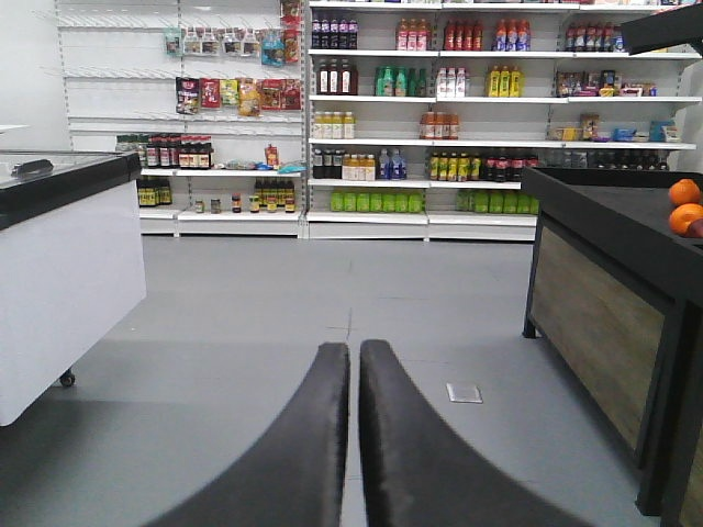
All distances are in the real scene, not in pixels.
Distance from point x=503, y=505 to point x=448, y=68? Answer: 401.3 centimetres.
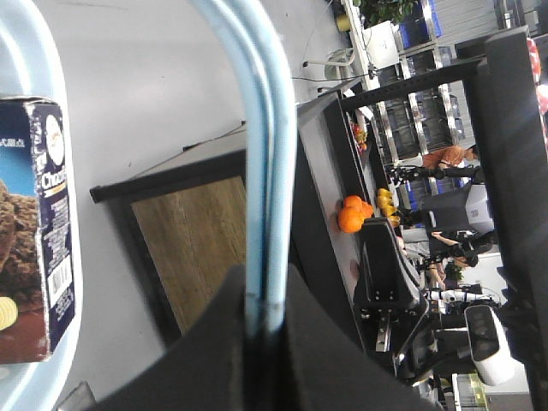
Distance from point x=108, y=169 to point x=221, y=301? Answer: 123.5 centimetres.
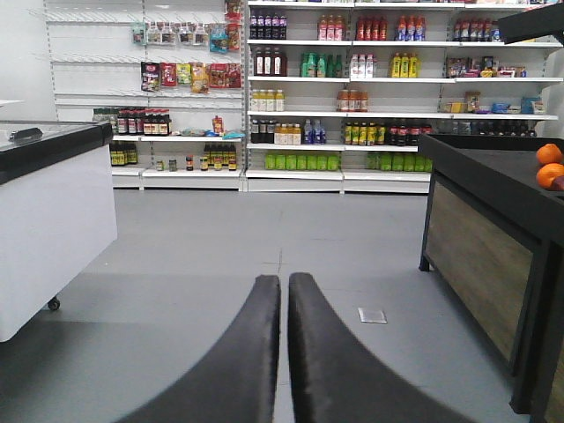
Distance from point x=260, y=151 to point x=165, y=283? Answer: 216.7 centimetres.
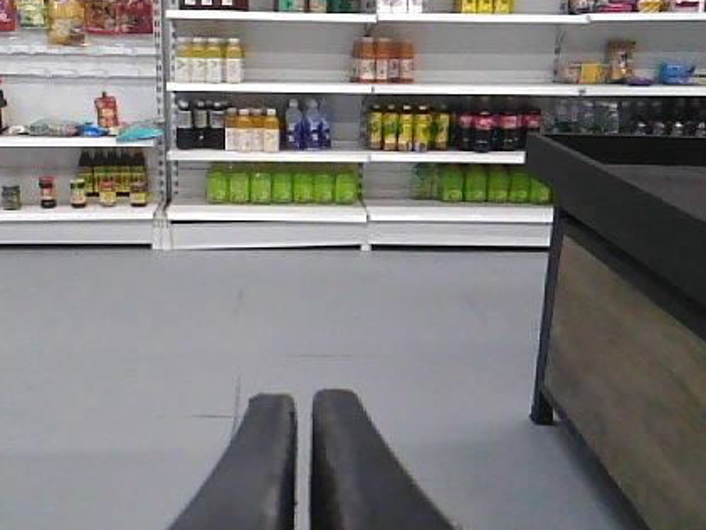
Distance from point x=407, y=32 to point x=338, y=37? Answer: 31.2 centimetres.
